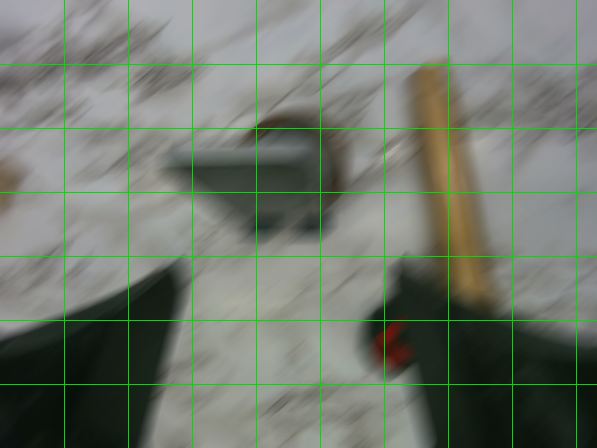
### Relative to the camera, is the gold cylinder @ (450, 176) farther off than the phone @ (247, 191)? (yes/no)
yes

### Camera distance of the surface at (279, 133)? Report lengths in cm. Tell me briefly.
The depth of the surface at (279, 133) is 29.7 centimeters.

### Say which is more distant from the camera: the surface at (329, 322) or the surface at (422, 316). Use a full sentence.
Depth comparison of the surface at (329, 322) and the surface at (422, 316): the farther is the surface at (329, 322).

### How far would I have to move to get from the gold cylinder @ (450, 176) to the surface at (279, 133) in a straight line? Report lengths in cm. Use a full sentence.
The 3D distance between the gold cylinder @ (450, 176) and the surface at (279, 133) comes to 13.7 centimeters.

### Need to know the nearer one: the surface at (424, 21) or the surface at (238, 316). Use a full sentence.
Of the surface at (424, 21) and the surface at (238, 316), the lower depth value goes to the surface at (424, 21).

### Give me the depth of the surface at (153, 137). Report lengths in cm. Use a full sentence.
The camera sees the surface at (153, 137) at a depth of 33.2 centimeters.

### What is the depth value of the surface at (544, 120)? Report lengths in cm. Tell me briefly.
The surface at (544, 120) is at a depth of 29.0 centimeters.

